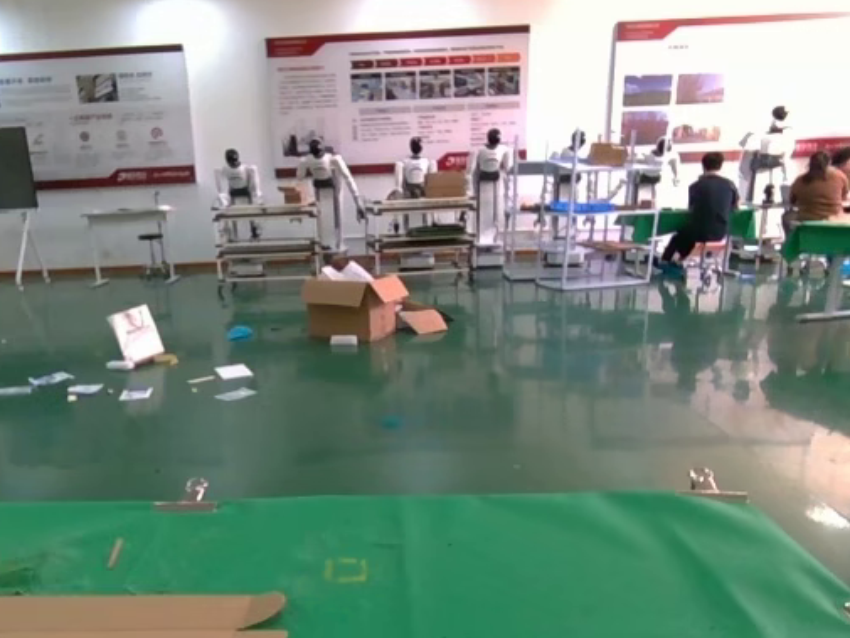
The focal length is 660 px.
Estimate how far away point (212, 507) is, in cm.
75.8
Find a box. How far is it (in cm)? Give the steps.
Position in the image: (342, 307)
Edge pixels: (307, 310), (395, 308)
Apparent span = sqrt((395 - 307)**2 + (310 - 308)**2) = 88 px
Real span ~ 58.7 cm
Depth = focal length * real span / apparent span = 660 * 58.7 / 88 = 440.2 cm
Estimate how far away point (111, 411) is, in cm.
351.2
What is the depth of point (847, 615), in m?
0.531
